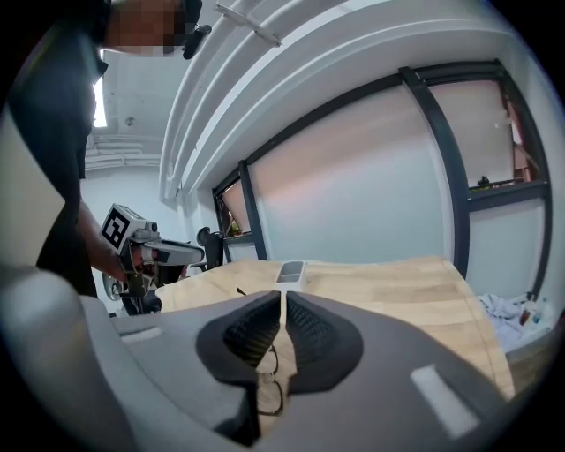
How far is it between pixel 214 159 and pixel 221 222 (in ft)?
3.462

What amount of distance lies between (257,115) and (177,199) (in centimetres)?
232.9

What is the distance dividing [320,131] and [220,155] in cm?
101.7

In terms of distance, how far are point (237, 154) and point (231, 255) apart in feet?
5.156

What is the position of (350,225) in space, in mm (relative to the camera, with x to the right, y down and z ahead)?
(486, -1, 915)

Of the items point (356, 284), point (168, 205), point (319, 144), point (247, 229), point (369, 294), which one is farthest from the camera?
point (168, 205)

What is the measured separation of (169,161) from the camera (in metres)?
1.217

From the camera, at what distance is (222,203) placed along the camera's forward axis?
2.082m

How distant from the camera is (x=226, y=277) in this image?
2.488 feet

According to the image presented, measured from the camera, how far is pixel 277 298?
4.03 inches

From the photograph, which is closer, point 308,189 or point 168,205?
point 308,189

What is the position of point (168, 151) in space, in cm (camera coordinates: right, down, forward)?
(-123.3, -79.5, 104.5)

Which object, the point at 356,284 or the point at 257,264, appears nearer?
the point at 356,284

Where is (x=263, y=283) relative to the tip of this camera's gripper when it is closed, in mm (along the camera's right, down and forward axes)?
(-85, 215, 475)

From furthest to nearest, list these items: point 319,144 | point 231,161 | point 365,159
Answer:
point 231,161 → point 319,144 → point 365,159

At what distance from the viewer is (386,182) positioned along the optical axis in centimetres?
70.8

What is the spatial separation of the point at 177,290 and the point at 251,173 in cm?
134.3

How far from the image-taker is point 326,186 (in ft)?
3.203

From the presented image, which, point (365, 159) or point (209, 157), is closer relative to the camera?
point (365, 159)

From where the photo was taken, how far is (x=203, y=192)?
1939 millimetres

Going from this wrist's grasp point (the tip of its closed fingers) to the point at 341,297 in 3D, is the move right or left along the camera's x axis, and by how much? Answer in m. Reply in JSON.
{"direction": "right", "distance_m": 0.183}

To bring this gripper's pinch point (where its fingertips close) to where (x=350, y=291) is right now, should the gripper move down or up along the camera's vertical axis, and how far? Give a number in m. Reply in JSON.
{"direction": "down", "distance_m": 0.157}

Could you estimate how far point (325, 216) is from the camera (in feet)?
3.370

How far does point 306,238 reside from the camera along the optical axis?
3.851 feet

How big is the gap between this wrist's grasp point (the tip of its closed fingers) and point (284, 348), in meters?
0.242

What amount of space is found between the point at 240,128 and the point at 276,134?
1.097ft

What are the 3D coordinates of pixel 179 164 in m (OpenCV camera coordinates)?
(-1.319, -0.776, 1.350)
